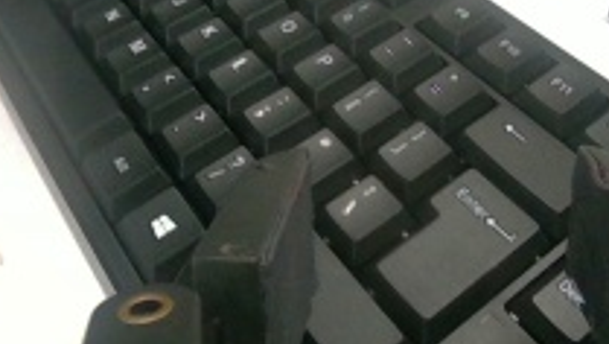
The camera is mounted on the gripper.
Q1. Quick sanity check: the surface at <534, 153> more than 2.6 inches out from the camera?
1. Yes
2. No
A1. 1

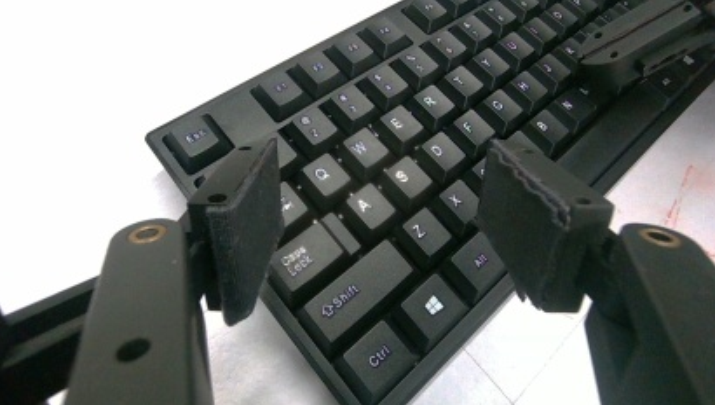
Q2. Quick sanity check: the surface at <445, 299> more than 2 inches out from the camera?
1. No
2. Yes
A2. 2

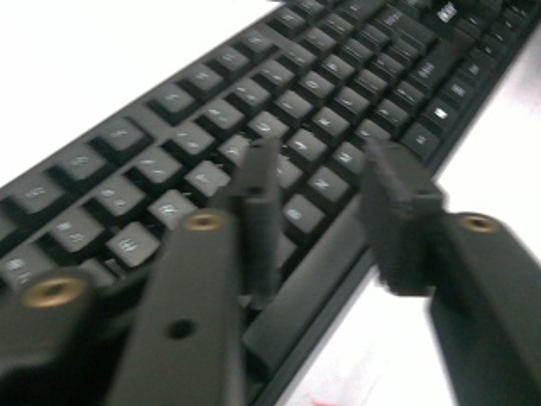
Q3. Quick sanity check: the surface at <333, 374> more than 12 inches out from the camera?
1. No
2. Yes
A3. 1

